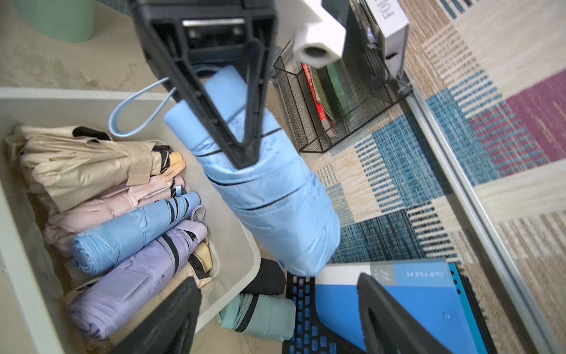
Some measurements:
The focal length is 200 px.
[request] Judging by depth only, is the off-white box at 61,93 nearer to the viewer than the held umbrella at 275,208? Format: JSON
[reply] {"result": false}
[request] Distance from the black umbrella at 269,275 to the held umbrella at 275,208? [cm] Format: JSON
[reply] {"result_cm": 33.8}
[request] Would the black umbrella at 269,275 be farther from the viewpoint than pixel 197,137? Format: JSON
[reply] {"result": true}
